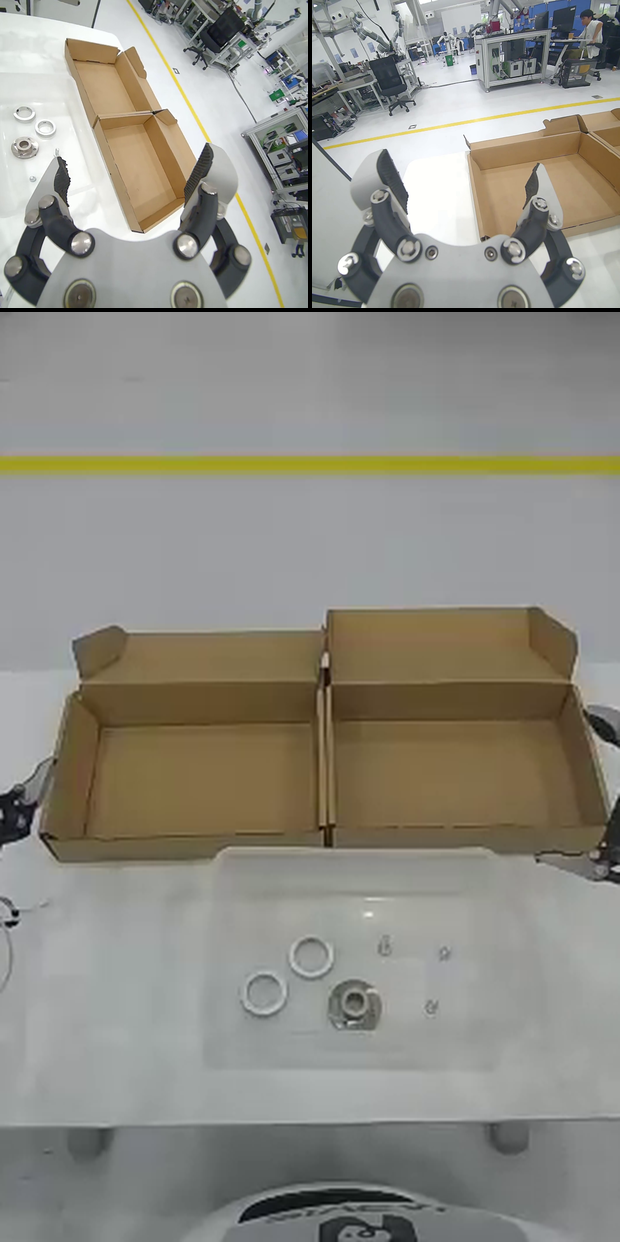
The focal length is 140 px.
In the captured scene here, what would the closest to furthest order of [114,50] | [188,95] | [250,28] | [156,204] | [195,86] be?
1. [156,204]
2. [114,50]
3. [188,95]
4. [195,86]
5. [250,28]

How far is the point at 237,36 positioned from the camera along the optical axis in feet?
9.116

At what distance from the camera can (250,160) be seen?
2.705 meters

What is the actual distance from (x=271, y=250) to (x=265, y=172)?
136.3 cm

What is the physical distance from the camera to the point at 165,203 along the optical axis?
1.562 ft

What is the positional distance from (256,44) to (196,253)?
5.422 meters

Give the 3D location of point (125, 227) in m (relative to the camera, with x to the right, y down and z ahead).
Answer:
(-0.079, 0.201, 0.377)

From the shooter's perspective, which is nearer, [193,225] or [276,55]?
[193,225]

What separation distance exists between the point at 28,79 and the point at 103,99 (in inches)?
8.84

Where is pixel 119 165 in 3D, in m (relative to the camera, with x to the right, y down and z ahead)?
(-0.113, 0.034, 0.429)

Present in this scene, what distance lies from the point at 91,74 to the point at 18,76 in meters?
0.245

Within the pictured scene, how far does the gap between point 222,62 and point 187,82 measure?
1.794 meters

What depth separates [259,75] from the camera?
209.44 inches

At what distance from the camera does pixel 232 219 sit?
186.6 cm

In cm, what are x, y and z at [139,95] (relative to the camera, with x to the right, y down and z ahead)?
(-6.1, -23.2, 54.2)

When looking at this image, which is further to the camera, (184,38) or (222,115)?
(184,38)

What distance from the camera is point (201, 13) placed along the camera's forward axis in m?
3.347

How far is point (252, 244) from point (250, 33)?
4123 millimetres

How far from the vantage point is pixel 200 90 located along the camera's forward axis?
2.640 m

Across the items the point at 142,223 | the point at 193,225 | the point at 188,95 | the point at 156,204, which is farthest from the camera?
the point at 188,95

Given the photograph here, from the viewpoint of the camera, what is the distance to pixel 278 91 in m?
5.009

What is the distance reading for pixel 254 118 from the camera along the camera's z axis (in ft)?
11.865

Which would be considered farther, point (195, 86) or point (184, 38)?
point (184, 38)
